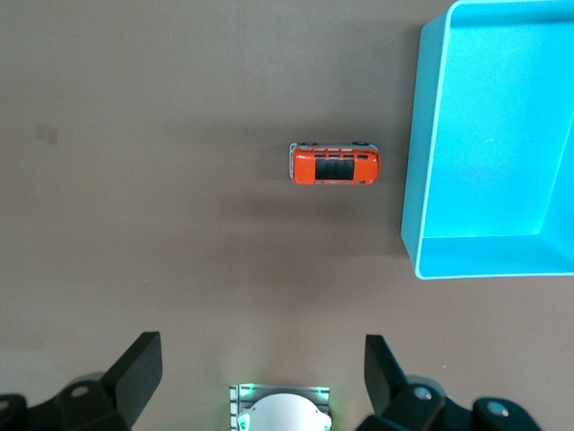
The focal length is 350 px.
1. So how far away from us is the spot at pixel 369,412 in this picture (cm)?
roughly 69.9 cm
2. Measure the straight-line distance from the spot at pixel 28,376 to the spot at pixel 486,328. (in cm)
roughly 86.4 cm
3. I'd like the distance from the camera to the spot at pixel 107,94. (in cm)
roughly 46.6 cm
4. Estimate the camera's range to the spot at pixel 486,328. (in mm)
roughly 616 mm
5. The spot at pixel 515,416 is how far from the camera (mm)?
roughly 93 mm
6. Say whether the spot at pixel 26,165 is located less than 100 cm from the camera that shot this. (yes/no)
yes
